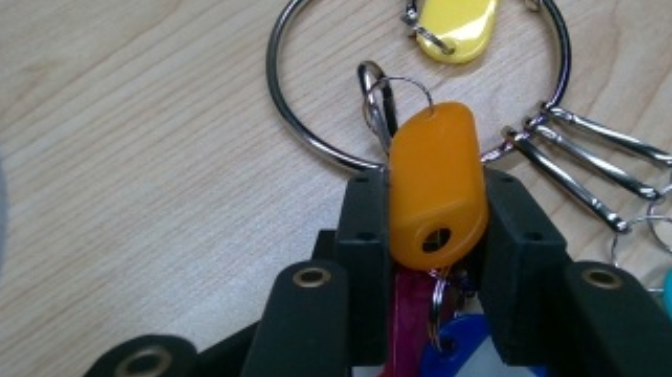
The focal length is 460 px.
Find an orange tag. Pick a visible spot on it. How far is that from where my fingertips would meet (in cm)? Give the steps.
Where the fingertips would meet: pixel (424, 210), depth ≈ 11.4 cm
Orange tag: pixel (436, 189), depth ≈ 8.4 cm
Ahead = object depth − fingertip depth = 8.4 − 11.4 = -3.0 cm
Right of the fingertips ≈ 0.0 cm
Down from the fingertips ≈ -0.6 cm
Total distance = √(ahead² + right² + down²) = √((-3.0)² + 0.0² + (-0.6)²) = 3.1 cm
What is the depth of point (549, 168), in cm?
11.8
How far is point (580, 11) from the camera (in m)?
0.14
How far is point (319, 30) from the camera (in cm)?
14.1
